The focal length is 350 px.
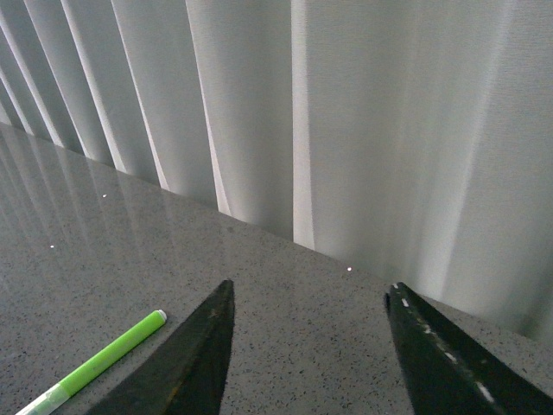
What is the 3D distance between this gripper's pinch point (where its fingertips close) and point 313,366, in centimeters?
23.2

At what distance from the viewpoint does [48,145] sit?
36.41 inches

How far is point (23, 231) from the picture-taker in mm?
547

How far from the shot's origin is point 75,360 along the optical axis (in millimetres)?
323

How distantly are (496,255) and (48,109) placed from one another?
0.940m

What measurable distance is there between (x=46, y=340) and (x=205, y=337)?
1.201 feet

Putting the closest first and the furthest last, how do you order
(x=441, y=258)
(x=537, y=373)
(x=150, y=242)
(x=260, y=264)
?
(x=537, y=373)
(x=441, y=258)
(x=260, y=264)
(x=150, y=242)

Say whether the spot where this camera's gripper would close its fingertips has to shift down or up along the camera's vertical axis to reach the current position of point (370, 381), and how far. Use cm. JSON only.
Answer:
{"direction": "down", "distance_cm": 11.9}

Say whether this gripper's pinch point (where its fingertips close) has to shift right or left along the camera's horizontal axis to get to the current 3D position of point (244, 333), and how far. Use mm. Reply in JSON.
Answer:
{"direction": "left", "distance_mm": 40}

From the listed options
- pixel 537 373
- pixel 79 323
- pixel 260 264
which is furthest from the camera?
pixel 260 264

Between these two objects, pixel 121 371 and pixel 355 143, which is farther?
pixel 355 143

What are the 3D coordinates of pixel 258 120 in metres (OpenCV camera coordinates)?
(-0.023, -0.114, 0.430)

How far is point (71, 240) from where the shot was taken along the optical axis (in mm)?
510

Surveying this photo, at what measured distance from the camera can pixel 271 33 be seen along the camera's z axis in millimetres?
360

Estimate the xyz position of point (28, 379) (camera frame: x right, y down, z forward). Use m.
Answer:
(-0.226, 0.152, 0.309)

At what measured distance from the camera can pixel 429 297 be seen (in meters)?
0.374

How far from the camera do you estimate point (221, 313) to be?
84 millimetres

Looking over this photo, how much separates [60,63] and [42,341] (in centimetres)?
53.3

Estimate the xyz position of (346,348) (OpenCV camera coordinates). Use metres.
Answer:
(0.064, 0.126, 0.314)

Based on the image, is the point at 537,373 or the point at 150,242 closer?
the point at 537,373

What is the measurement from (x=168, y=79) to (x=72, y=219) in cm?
28.6

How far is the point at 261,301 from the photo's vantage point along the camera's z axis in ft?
1.240

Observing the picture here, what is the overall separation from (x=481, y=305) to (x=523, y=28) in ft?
0.841

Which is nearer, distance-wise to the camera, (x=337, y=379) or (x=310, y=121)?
(x=337, y=379)

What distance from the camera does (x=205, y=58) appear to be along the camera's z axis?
0.401 metres

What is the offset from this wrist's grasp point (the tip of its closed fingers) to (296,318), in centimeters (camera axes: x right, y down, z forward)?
(1.3, 8.7, 25.1)
